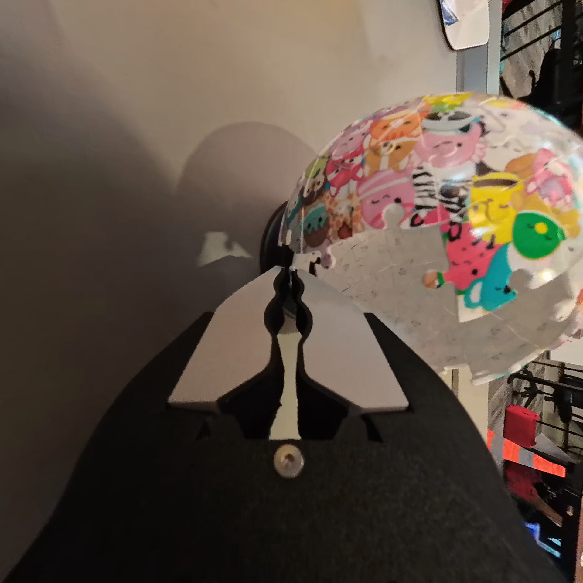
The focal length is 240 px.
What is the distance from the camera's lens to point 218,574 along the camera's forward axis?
0.04 meters

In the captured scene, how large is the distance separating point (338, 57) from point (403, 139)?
0.565ft

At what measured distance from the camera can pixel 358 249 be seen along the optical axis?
78mm

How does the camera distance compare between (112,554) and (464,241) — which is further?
(464,241)

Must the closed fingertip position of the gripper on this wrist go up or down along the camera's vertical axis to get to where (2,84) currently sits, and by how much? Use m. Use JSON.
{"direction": "up", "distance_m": 0.063}

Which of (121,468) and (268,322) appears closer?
(121,468)

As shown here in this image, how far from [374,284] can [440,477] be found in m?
0.05

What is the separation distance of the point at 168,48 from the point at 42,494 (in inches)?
8.03

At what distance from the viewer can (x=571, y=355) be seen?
173.01 inches

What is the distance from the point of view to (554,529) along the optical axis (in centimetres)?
323.6

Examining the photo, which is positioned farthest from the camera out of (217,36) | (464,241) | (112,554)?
(217,36)

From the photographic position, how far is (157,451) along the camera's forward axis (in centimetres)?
5.3

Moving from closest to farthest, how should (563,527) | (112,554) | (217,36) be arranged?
(112,554), (217,36), (563,527)

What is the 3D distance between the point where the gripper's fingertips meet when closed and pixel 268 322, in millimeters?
58

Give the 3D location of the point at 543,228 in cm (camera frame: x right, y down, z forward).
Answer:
(6.4, -1.6, 6.2)

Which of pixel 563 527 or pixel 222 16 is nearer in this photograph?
pixel 222 16

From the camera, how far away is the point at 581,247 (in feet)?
0.21

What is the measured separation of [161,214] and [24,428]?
10.3 cm

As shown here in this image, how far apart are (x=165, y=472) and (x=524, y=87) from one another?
4211mm

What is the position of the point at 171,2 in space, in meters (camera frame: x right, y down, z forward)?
(-0.057, -0.139, 0.117)

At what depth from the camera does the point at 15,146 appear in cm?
9.0

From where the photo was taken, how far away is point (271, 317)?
0.310 feet

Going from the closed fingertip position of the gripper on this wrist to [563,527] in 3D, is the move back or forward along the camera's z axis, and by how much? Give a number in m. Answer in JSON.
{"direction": "forward", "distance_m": 1.620}

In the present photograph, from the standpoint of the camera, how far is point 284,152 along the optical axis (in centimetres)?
16.1

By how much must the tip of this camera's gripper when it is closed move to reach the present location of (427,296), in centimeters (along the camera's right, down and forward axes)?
(4.1, 1.2, -7.0)

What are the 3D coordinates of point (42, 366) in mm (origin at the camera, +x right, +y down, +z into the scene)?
(-99, 30, 97)
